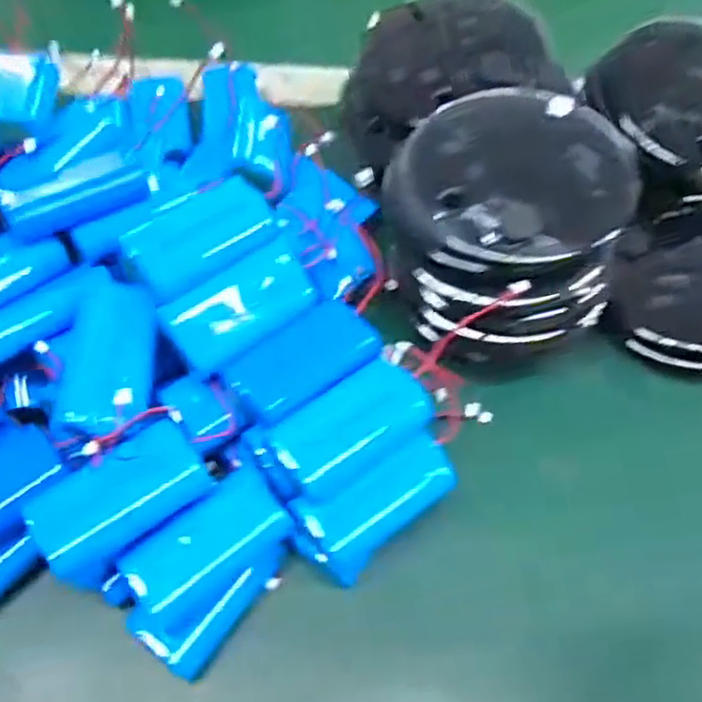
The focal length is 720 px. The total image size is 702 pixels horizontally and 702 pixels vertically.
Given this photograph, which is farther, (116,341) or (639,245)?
(639,245)

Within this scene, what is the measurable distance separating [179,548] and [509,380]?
0.628 feet

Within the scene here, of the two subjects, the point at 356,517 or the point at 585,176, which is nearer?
the point at 356,517

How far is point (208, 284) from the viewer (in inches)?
12.83

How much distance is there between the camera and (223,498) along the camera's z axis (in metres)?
0.300

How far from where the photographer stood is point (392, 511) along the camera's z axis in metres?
0.307

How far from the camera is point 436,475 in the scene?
31.4cm

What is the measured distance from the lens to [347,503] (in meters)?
0.302

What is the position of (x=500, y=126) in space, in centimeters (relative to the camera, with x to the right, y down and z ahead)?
(7.1, -10.7, 34.5)

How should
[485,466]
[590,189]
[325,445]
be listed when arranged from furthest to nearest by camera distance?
1. [485,466]
2. [590,189]
3. [325,445]

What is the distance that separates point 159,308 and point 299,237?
9.1 cm

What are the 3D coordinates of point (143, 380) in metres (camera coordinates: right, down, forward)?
(-0.091, 0.013, 0.311)

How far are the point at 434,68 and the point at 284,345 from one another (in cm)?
18.1

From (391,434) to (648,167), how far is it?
221 mm

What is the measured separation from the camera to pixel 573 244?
1.082 ft

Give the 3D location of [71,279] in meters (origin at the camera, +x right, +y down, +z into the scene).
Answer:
(-0.129, -0.033, 0.327)

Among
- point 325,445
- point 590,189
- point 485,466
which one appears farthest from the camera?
point 485,466

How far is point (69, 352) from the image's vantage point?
0.304m

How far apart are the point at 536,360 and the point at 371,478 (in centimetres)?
12.9

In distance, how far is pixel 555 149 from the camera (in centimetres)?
34.1

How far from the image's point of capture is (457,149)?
1.107ft

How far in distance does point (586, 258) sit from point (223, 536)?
0.675 ft

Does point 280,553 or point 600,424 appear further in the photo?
point 600,424
